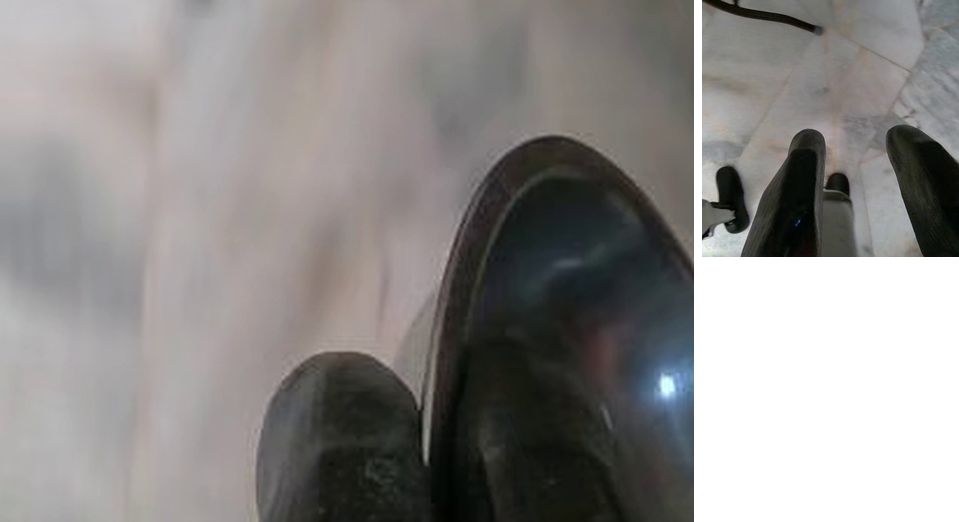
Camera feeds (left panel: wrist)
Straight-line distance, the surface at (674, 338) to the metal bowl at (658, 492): 3.1 cm.
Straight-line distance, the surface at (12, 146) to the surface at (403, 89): 35.9 cm.
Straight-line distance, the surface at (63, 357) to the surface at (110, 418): 6.1 cm.
